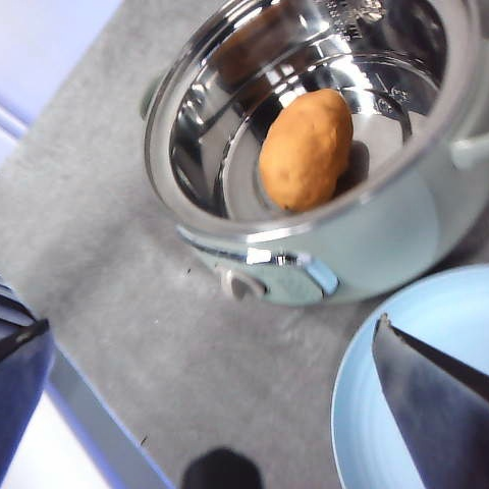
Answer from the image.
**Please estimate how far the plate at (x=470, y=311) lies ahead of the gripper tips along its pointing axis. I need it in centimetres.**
about 15.7 centimetres

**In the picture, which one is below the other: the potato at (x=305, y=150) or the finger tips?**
the finger tips

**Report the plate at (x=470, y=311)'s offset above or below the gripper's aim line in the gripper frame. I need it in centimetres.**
down 8.3 centimetres

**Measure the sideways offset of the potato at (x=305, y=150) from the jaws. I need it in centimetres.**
right 6.3 centimetres

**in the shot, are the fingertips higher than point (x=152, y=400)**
yes

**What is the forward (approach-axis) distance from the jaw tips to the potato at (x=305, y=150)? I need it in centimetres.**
about 20.5 centimetres

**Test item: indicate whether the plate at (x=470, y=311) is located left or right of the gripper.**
right

